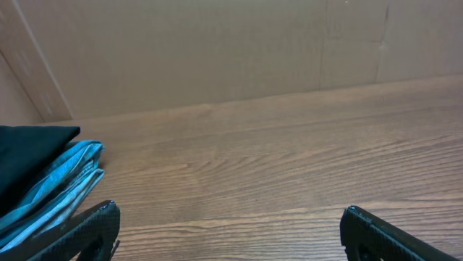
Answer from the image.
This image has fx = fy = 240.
The black garment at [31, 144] lies at roughly 0.32m from the camera.
The side offset from the fingertips to the black garment works out to 0.28m left.
